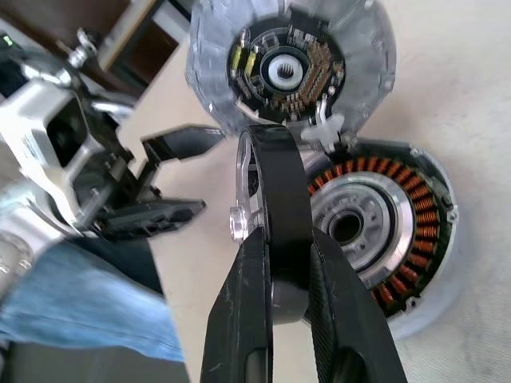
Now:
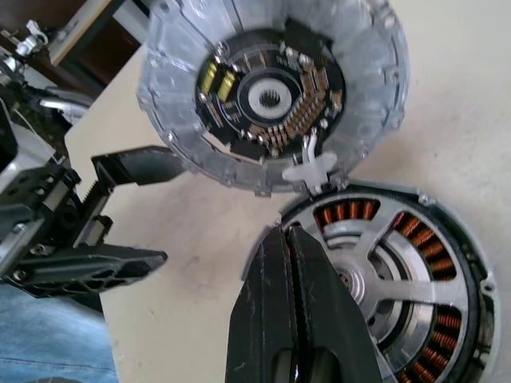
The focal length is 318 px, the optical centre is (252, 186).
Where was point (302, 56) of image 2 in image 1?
[307, 35]
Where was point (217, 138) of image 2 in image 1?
[247, 106]
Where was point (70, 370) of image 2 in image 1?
[129, 339]
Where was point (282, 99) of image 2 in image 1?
[295, 71]
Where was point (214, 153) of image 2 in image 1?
[246, 119]
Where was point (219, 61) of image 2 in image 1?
[243, 44]
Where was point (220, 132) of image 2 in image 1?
[249, 101]
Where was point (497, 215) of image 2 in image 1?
[483, 160]
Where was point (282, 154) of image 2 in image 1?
[300, 117]
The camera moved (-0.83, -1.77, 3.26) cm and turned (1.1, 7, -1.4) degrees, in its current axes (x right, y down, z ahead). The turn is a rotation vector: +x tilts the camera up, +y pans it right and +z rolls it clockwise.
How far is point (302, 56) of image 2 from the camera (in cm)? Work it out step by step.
In image 1: (307, 35)
Lens distortion: small
With the camera's turn undone = (307, 35) rotated by (-1.1, -7, 1.4) degrees = (271, 45)
Shift in x = 271 - 302 = -31 px
Pixels from centre = 271 - 252 = 19 px
Depth = (focal length × move right - pixels from centre × move ahead) / shift = (318 × (-0.83) - 19 × 3.26) / (-31) = (-263.94 - 61.94) / (-31) = -325.88 / (-31) = 10.5 cm
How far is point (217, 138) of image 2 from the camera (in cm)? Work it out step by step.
In image 1: (247, 106)
Lens distortion: small
With the camera's turn undone = (247, 106) rotated by (-1.1, -7, 1.4) degrees = (210, 111)
Shift in y = 111 - 138 = -27 px
Pixels from centre = 111 - 186 = -75 px
Depth = (focal length × move down - pixels from centre × move ahead) / shift = (318 × (-1.77) - (-75) × 3.26) / (-27) = (-562.86 - (-244.5)) / (-27) = -318.36 / (-27) = 11.8 cm
